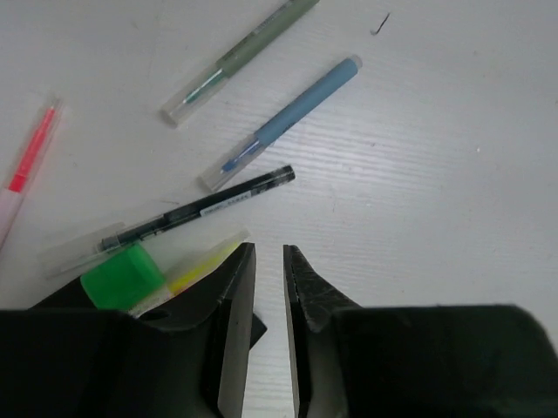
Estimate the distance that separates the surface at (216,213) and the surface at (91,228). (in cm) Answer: I get 6.6 centimetres.
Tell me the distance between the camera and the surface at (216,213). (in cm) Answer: Roughly 19.4 centimetres from the viewpoint.
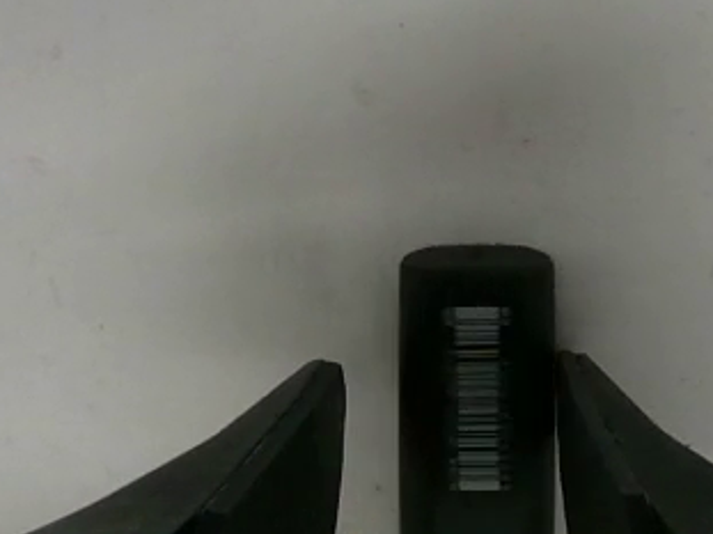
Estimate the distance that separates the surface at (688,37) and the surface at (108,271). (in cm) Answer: I get 11.3 centimetres.
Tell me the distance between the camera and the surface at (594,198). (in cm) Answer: Roughly 13.8 centimetres from the viewpoint.
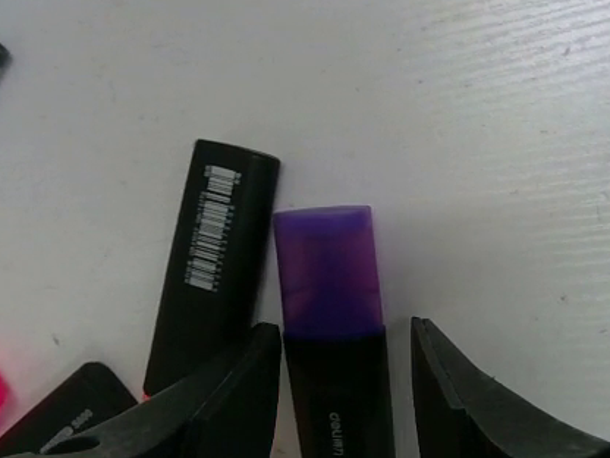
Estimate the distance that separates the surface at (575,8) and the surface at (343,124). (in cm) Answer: I get 6.3 centimetres.
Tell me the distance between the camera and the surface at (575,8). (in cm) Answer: Roughly 13.3 centimetres from the viewpoint.
